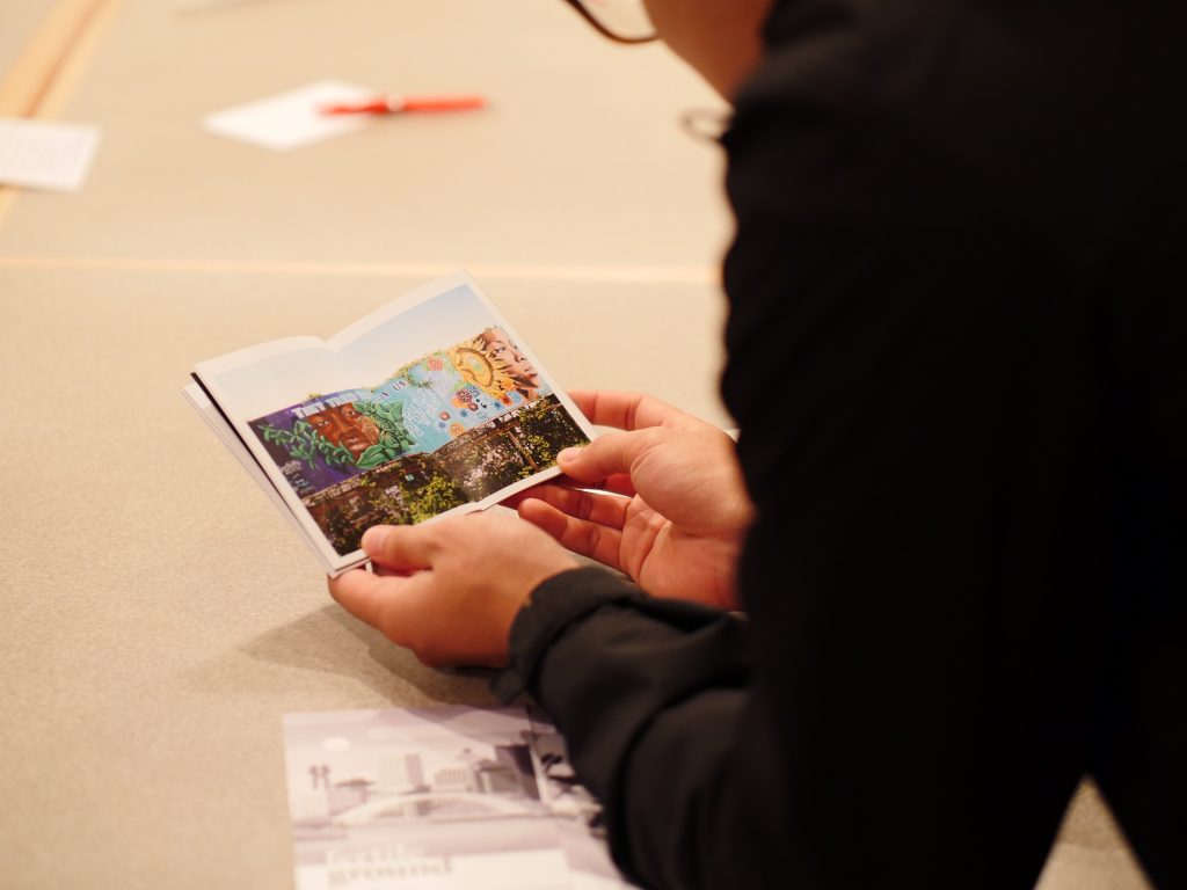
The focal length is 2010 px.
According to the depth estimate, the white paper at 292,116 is 65.3in from the camera.
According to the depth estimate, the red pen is 66.7in from the camera.
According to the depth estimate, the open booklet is 44.8in from the camera.
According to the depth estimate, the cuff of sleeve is 38.0in from the camera.
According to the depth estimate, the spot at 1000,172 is 30.8in from the camera.
